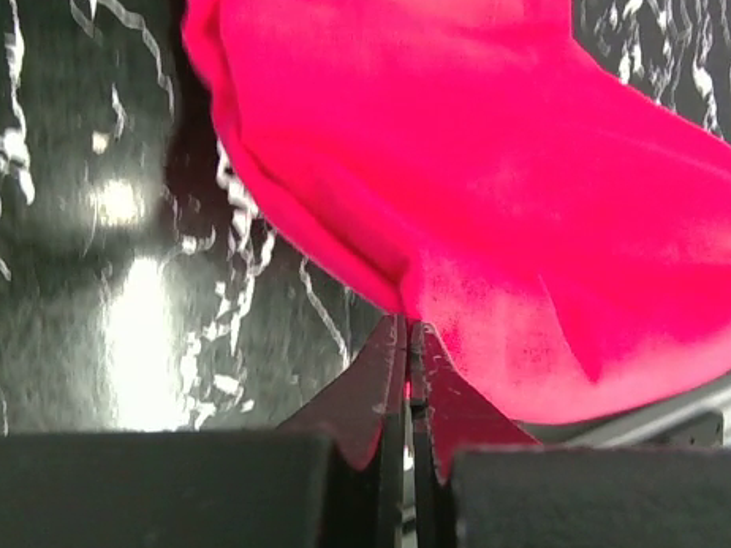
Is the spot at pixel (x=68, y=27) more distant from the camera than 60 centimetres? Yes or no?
No.
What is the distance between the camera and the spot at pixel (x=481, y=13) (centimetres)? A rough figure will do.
34 centimetres.
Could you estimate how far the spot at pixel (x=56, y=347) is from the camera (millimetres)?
271 millimetres.
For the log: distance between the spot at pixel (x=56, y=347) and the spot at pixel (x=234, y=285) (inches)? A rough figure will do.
3 inches.
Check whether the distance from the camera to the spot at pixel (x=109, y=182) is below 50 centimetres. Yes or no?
Yes.
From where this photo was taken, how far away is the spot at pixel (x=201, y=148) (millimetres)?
290 millimetres.
